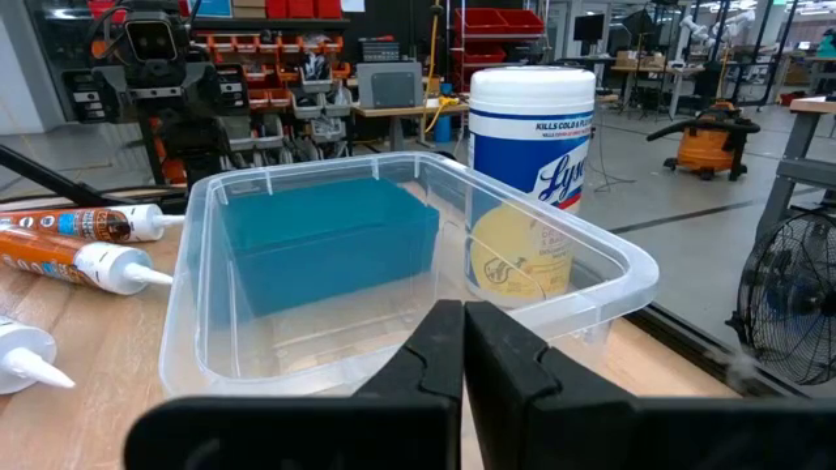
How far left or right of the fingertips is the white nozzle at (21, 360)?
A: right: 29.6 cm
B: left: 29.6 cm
B
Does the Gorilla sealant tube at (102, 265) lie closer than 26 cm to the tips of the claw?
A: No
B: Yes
A
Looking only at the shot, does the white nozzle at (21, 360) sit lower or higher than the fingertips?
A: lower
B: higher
A
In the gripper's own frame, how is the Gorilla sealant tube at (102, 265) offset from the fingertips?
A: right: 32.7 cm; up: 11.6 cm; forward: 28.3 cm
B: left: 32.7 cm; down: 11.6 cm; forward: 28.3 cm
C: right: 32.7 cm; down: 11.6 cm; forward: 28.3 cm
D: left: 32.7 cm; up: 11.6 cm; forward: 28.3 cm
B
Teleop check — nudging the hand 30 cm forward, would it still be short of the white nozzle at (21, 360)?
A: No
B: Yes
A
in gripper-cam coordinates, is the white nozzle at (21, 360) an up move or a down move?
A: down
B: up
A
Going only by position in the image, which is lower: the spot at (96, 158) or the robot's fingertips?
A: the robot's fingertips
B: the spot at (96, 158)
A
